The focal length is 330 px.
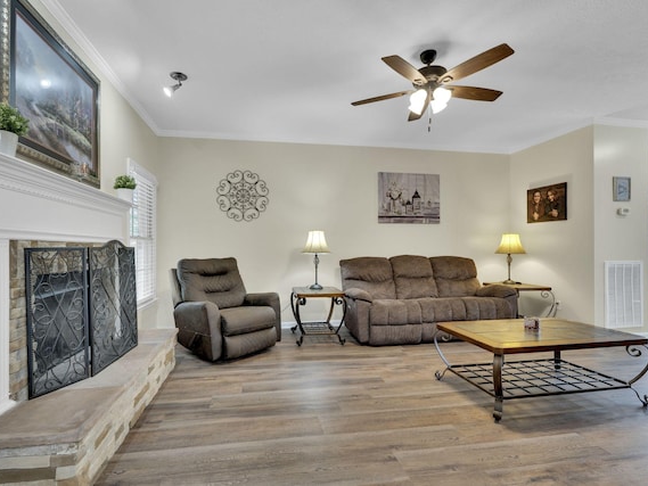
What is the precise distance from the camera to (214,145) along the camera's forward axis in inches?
176

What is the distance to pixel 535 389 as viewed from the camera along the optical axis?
2657 millimetres

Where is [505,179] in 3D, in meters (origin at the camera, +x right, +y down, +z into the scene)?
(2.86, -1.01, 5.41)

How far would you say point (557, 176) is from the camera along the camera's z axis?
460cm

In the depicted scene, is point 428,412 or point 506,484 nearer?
point 506,484

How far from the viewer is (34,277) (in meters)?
1.67

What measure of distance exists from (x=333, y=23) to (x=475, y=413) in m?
2.81

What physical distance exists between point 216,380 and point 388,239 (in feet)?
10.3

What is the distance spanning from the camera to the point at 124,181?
2.85m

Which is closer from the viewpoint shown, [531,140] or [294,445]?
[294,445]

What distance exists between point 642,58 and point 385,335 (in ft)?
11.0

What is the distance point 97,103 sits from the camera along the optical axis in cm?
262

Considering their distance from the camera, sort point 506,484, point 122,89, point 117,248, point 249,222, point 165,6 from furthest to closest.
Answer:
point 249,222
point 122,89
point 117,248
point 165,6
point 506,484

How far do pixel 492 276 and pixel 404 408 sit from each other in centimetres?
368

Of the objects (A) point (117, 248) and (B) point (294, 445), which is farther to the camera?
(A) point (117, 248)

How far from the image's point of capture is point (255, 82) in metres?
3.10

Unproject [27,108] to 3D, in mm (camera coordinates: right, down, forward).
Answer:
(-1657, -752, 1809)

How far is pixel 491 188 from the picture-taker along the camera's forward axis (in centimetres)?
535

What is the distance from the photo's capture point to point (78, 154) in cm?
232

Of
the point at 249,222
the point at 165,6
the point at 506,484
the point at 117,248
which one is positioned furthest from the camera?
the point at 249,222

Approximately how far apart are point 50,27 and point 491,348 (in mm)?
3478

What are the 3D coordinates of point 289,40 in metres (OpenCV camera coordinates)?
(-0.26, -1.50, 2.47)

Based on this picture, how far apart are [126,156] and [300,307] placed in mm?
2798
